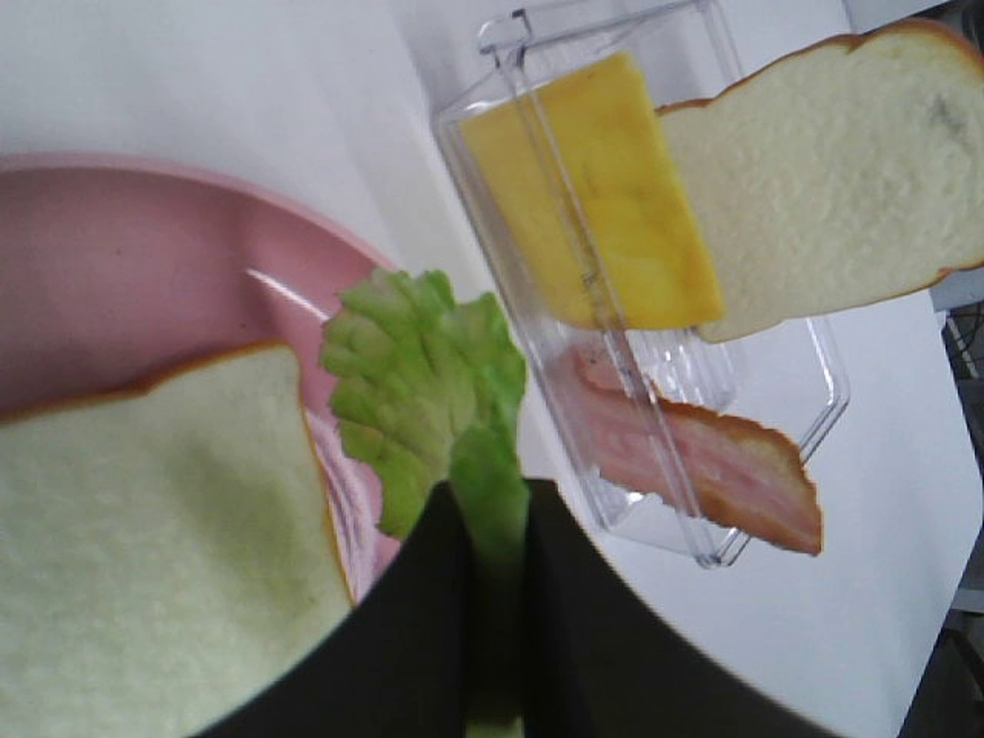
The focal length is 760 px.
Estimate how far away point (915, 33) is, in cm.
26.2
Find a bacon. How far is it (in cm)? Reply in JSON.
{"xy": [749, 480], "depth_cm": 22.9}
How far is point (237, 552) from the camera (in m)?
0.17
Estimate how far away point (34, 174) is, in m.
0.15
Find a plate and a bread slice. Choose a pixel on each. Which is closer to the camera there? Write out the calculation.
Plate: at (142, 268), depth ≈ 18.4 cm
Bread slice: at (832, 169), depth ≈ 28.9 cm
Compare the depths: 18.4 < 28.9
Closer: plate
